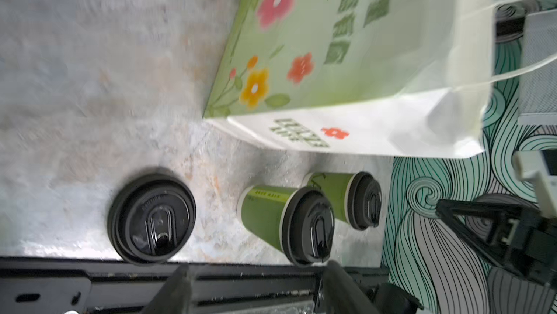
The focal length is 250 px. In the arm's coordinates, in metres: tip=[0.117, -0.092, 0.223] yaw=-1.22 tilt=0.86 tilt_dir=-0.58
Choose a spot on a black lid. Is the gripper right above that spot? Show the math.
Black lid: at (152, 212)
Going straight down, the gripper lands at: (116, 183)
Gap right in the image ≈ 0.026 m
Gap up in the image ≈ -0.027 m
Image right, in the arm's axes = (cos(yaw), sin(yaw)) = (cos(-1.22), sin(-1.22)) = (0.344, -0.939)
Image up, in the arm's axes = (-sin(yaw), cos(yaw)) = (0.939, 0.344)
Move = gap right × image right + gap up × image up = 0.026 × (0.344, -0.939) + (-0.027) × (0.939, 0.344) = (-0.016, -0.034) m
Target = tip + move = (0.117, -0.092) + (-0.016, -0.034) = (0.101, -0.126) m
Distance to move = √((-0.016)² + (-0.034)²) = 0.038 m
Lined up (within 0.02 m)? 0.038 ≥ 0.02, so no
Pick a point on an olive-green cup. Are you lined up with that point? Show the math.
Olive-green cup: at (351, 190)
Going straight down, the gripper lands at: (116, 183)
Gap right in the image ≈ 0.301 m
Gap up in the image ≈ -0.039 m
Image right, in the arm's axes = (cos(yaw), sin(yaw)) = (cos(-1.22), sin(-1.22)) = (0.344, -0.939)
Image up, in the arm's axes = (-sin(yaw), cos(yaw)) = (0.939, 0.344)
Move = gap right × image right + gap up × image up = 0.301 × (0.344, -0.939) + (-0.039) × (0.939, 0.344) = (0.067, -0.296) m
Target = tip + move = (0.117, -0.092) + (0.067, -0.296) = (0.184, -0.388) m
Distance to move = √(0.067² + (-0.296)²) = 0.303 m
Lined up (within 0.02 m)? 0.303 ≥ 0.02, so no
